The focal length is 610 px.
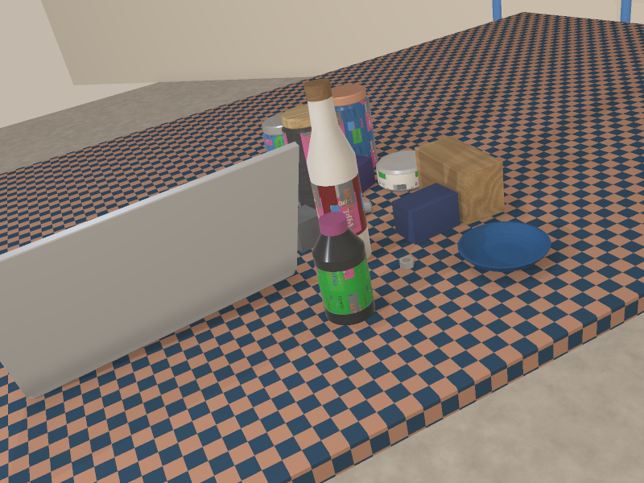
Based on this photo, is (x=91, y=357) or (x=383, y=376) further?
(x=91, y=357)

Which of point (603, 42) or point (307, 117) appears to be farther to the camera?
point (603, 42)

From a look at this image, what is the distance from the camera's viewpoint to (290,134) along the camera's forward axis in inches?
34.05

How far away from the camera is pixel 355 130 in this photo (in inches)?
38.45

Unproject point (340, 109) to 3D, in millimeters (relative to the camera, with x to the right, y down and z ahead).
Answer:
(29, -208, 962)

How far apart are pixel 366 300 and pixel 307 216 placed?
20.0 cm

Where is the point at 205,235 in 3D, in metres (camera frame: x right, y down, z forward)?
(-0.122, -0.006, 0.640)

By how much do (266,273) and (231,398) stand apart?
0.185m

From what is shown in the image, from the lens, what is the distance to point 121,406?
63.0 centimetres

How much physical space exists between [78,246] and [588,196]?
64.3cm

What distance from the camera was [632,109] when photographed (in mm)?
1053

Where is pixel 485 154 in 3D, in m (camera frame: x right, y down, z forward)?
(0.220, -0.116, 0.820)

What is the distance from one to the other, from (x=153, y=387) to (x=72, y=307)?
0.398ft

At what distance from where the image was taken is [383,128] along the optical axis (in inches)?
47.01

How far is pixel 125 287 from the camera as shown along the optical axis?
62.6 centimetres

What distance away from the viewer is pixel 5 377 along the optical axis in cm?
71.0

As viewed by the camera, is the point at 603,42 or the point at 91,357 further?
the point at 603,42

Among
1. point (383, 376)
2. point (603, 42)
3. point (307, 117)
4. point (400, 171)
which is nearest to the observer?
point (383, 376)

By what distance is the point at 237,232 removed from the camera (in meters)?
0.666

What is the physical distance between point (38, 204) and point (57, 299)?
675 millimetres

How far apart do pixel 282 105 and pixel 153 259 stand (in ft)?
2.973

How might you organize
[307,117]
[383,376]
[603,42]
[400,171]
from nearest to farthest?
1. [383,376]
2. [307,117]
3. [400,171]
4. [603,42]

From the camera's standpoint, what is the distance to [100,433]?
601 mm
